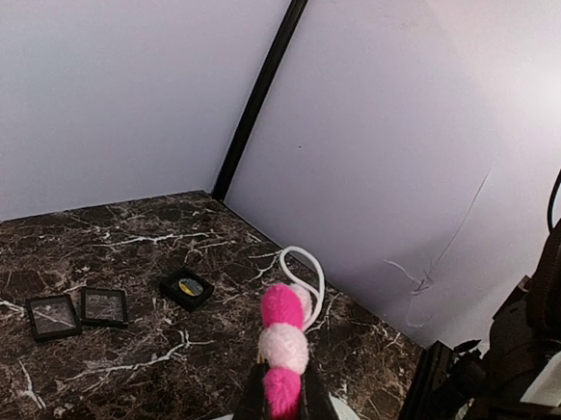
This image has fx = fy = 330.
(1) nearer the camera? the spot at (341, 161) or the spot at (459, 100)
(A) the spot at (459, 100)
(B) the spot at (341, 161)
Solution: A
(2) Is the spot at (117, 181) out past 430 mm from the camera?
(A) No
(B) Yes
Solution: B
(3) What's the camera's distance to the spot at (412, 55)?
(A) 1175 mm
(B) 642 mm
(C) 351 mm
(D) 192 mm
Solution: B
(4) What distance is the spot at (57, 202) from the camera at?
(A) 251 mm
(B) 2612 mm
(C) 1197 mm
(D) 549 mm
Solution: D
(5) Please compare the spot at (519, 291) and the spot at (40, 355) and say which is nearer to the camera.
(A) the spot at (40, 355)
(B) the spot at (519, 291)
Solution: B
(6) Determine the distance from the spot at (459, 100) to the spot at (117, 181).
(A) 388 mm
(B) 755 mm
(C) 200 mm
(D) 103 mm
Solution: B
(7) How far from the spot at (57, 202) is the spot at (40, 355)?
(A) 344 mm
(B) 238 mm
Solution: A
